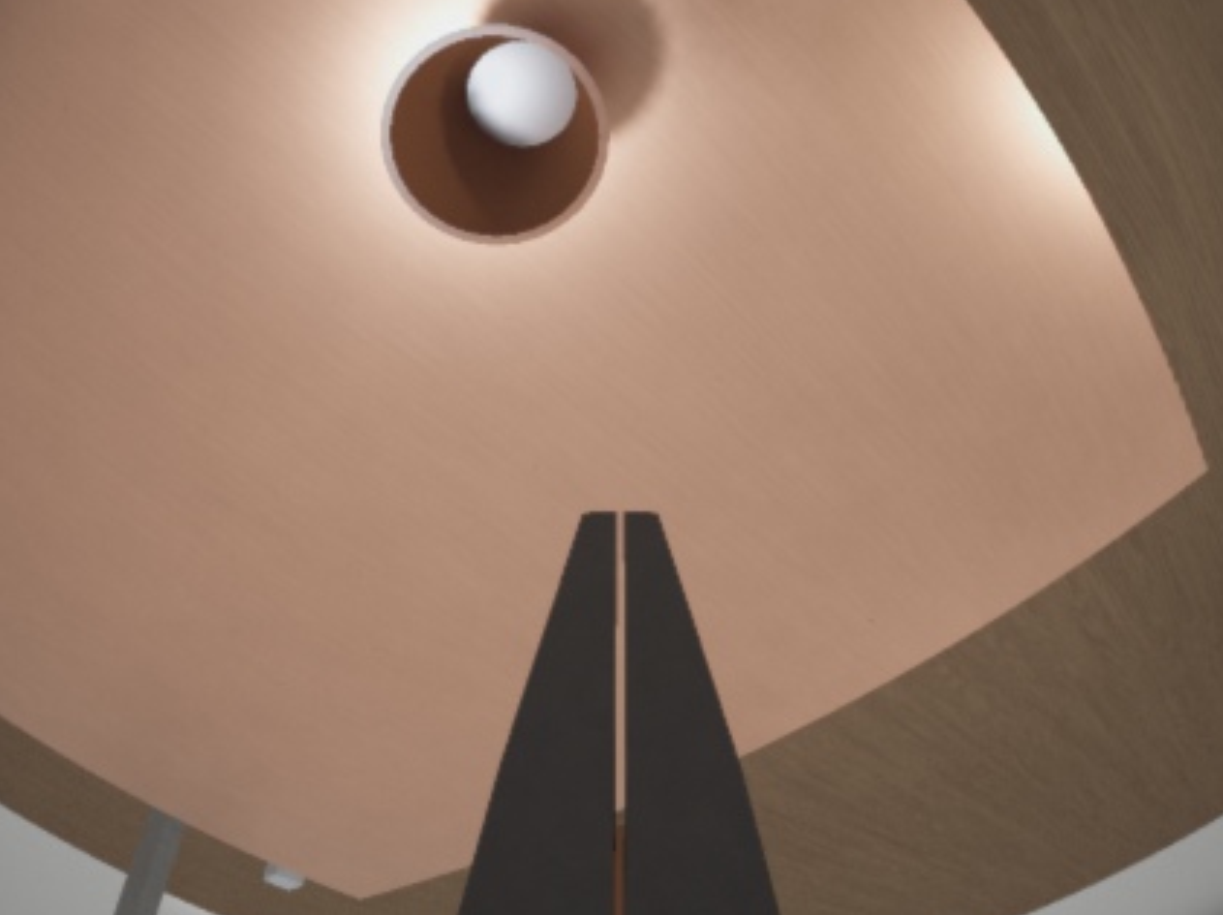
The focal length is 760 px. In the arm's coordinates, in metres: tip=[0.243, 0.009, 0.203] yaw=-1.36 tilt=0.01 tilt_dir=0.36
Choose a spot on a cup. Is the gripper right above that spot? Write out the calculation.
Cup: pixel (495, 135)
Going straight down, the gripper lands at: (618, 146)
Gap right in the image ≈ -0.047 m
Gap up in the image ≈ 0.006 m
Image right, in the arm's axes = (cos(yaw), sin(yaw)) = (cos(-1.36), sin(-1.36)) = (0.209, -0.978)
Image up, in the arm's axes = (-sin(yaw), cos(yaw)) = (0.978, 0.209)
Move = gap right × image right + gap up × image up = -0.047 × (0.209, -0.978) + 0.006 × (0.978, 0.209) = (-0.004, 0.047) m
Target = tip + move = (0.243, 0.009) + (-0.004, 0.047) = (0.239, 0.056) m
Length of the move = √((-0.004)² + 0.047²) = 0.047 m
Lined up (within 0.02 m)? 0.047 ≥ 0.02, so no
